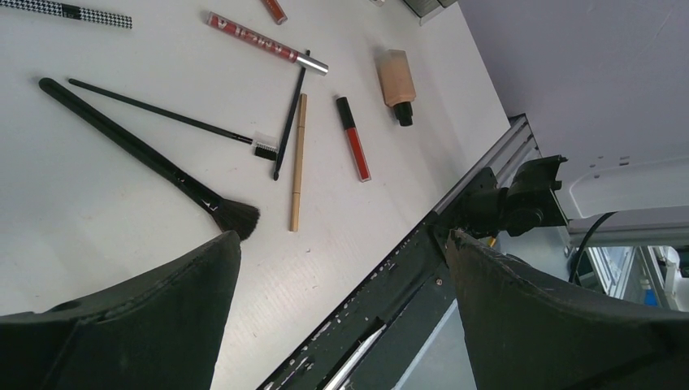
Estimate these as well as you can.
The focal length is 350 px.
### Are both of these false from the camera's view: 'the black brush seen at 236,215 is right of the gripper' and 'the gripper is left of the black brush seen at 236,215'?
Yes.

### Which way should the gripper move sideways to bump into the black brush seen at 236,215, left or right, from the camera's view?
Left.

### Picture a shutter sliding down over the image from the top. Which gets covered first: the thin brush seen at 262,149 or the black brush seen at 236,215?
The thin brush.

